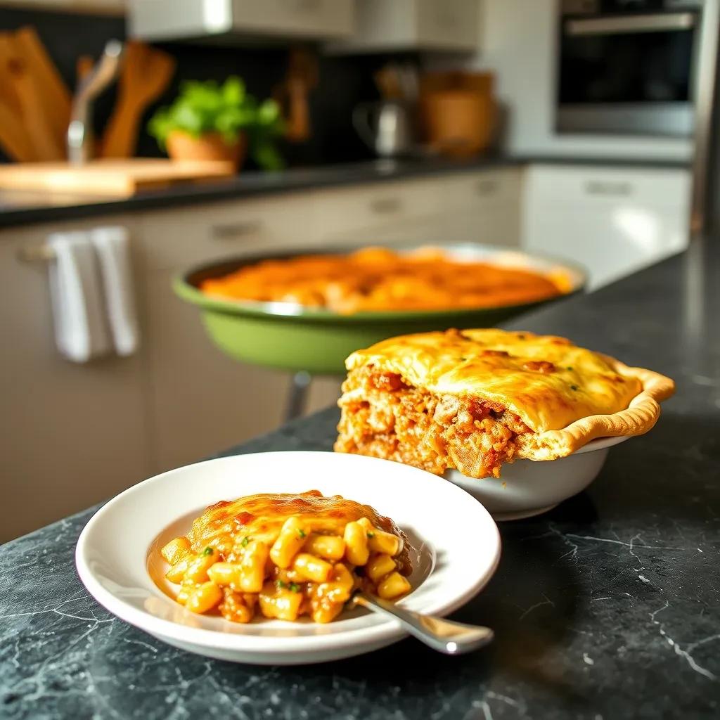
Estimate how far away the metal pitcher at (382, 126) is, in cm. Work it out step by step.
Edge pixels: (353, 125), (412, 126)
Actual size ≈ 26.0 cm
Size in pixels = √((412 − 353)² + (126 − 125)²) = 59 px
Focal length ≈ 890 px
Distance = focal length × actual size ÷ size in pixels = 890 × 26.0 ÷ 59 = 392.2 cm
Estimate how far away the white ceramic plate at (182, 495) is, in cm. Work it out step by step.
Edge pixels: (75, 553), (502, 553)
Actual size ≈ 27.1 cm
Size in pixels = 502 − 75 = 427 px
Distance = focal length × actual size ÷ size in pixels = 890 × 27.1 ÷ 427 = 56.5 cm
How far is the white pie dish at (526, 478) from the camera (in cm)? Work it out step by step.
Edge pixels: (445, 477), (627, 439)
Actual size ≈ 14.0 cm
Size in pixels = √((627 − 445)² + (477 − 439)²) = 186 px
Distance = focal length × actual size ÷ size in pixels = 890 × 14.0 ÷ 186 = 67.0 cm
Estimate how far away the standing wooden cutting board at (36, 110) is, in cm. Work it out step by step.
Edge pixels: (23, 60), (29, 162)
Actual size ≈ 33.5 cm
Size in pixels = √((29 − 23)² + (162 − 60)²) = 102 px
Distance = focal length × actual size ÷ size in pixels = 890 × 33.5 ÷ 102 = 292.3 cm
